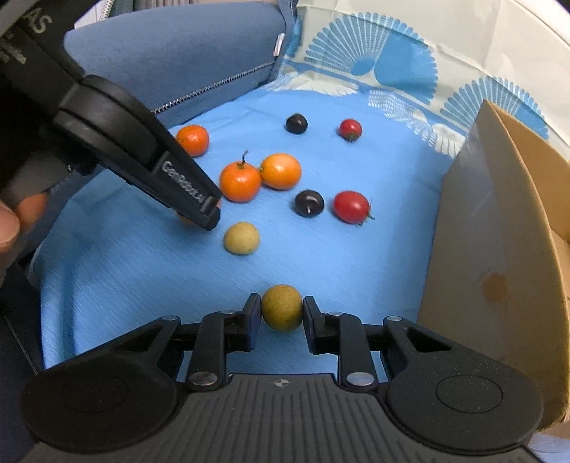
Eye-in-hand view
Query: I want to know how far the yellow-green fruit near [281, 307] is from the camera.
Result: 13.5 centimetres
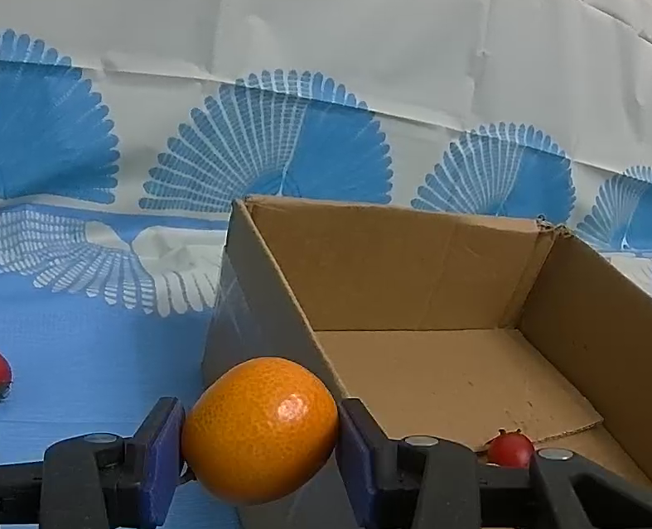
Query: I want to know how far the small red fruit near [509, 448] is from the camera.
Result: 36.4 centimetres
